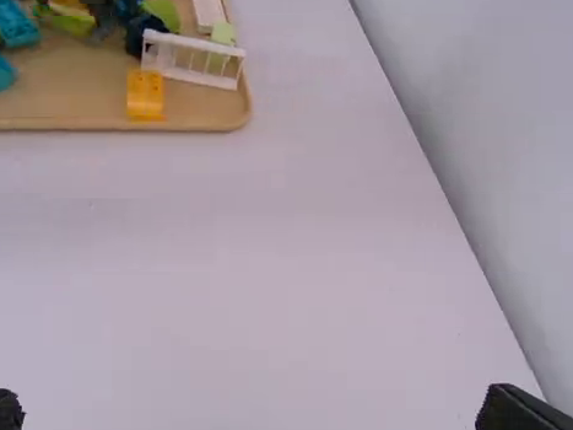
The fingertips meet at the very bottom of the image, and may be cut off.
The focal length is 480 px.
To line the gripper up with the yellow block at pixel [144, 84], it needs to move 10.0 cm left.
